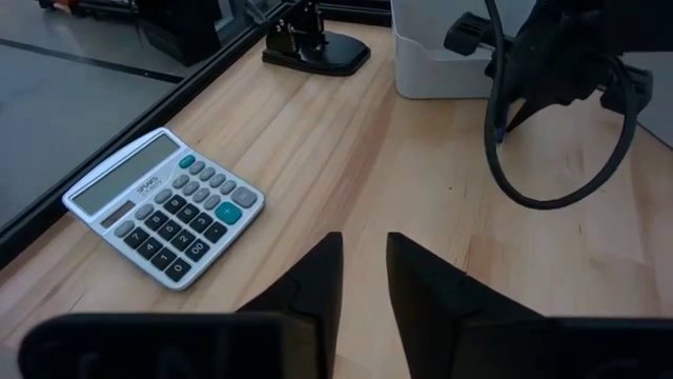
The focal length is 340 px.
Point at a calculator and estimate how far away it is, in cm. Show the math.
Location: (164, 203)
Endpoints: (121, 253), (201, 155)
Size in the image = sqrt((201 - 121)^2 + (253 - 155)^2) = 127 px
Actual size: about 11.9 cm
Depth = focal length * actual size / size in the image = 340 * 11.9 / 127 = 31.9 cm
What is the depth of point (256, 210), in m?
0.323
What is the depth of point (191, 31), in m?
2.128
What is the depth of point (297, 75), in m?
0.493
